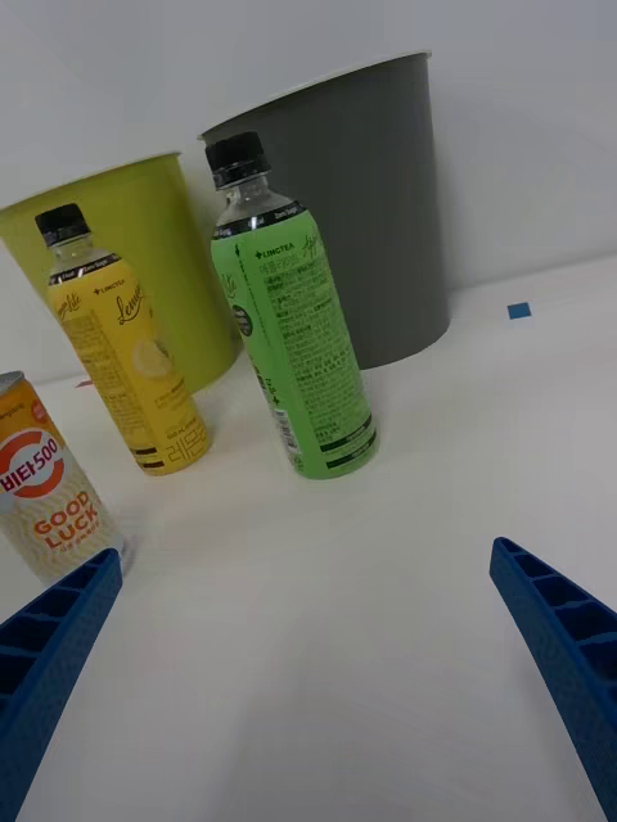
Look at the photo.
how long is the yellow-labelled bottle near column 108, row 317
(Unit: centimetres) 20.5cm.
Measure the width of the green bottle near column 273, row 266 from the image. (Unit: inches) 2.4in.
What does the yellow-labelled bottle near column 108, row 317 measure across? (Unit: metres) 0.059m.
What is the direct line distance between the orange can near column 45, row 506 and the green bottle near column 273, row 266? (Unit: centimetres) 17.6cm.
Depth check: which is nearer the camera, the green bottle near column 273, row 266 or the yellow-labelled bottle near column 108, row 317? The green bottle.
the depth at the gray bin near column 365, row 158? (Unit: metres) 0.377m.
